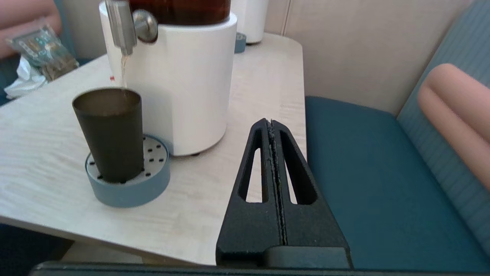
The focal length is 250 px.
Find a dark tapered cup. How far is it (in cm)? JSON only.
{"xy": [106, 106], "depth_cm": 33.3}
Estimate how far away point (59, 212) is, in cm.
35.5
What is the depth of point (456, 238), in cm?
75.6
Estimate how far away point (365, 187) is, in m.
0.879
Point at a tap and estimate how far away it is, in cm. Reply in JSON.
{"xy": [135, 26], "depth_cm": 30.4}
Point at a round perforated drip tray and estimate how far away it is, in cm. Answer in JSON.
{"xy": [133, 193], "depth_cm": 35.8}
